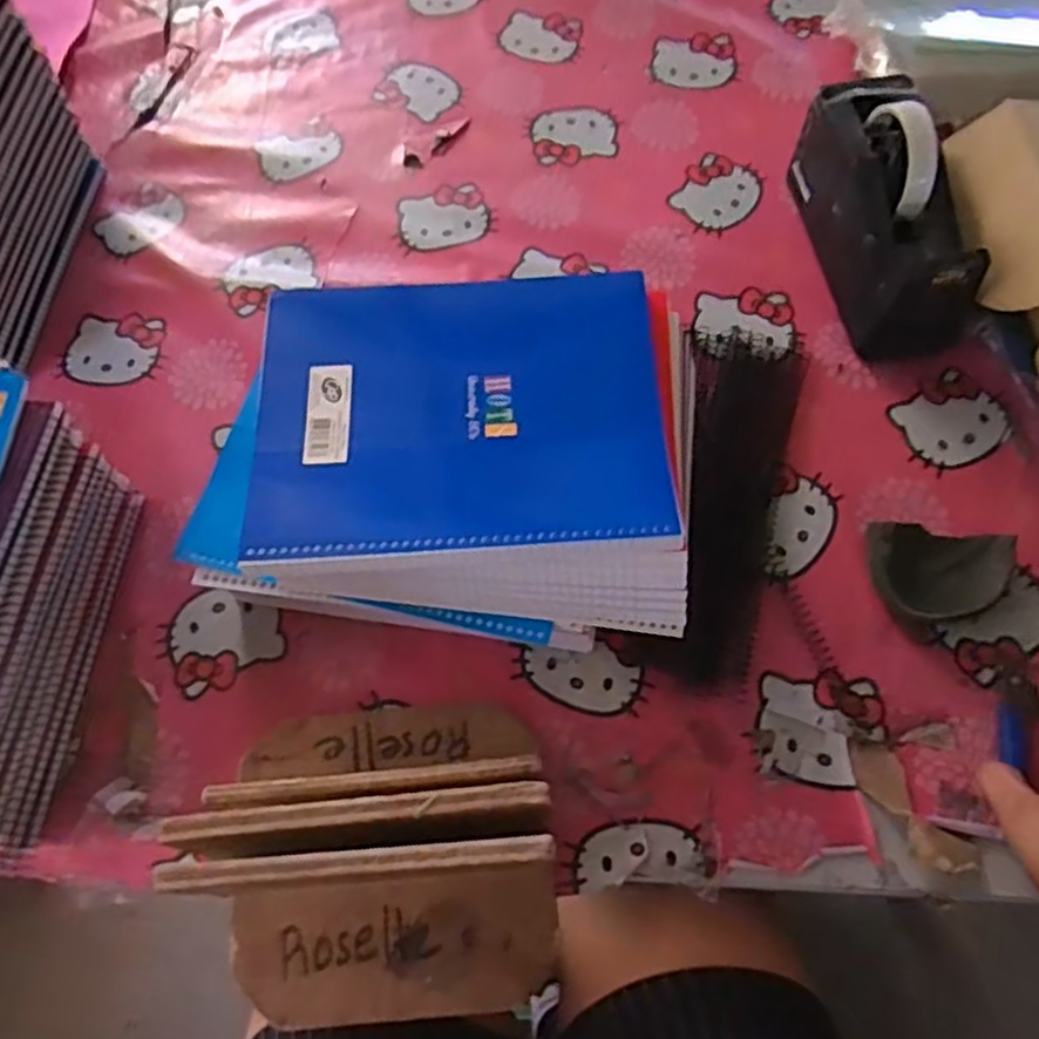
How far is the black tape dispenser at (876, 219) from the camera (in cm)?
63.8
